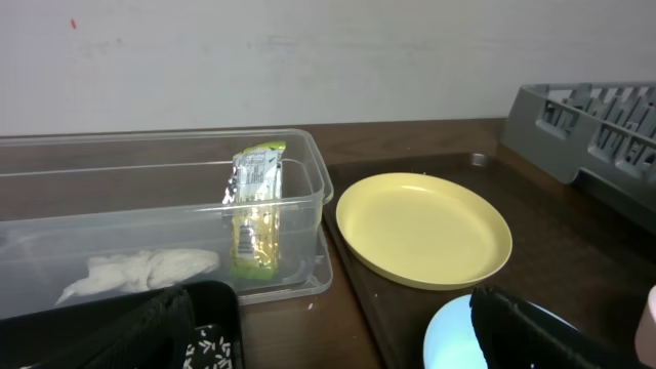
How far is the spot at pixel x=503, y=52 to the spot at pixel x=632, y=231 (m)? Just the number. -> 0.383
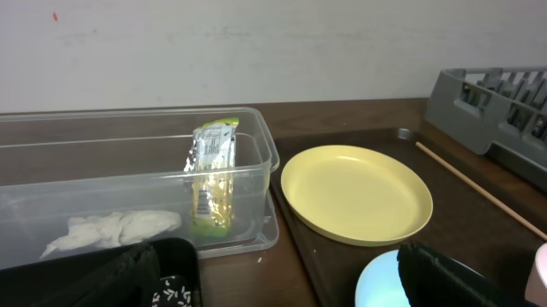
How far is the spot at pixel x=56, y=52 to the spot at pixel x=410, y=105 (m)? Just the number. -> 0.709
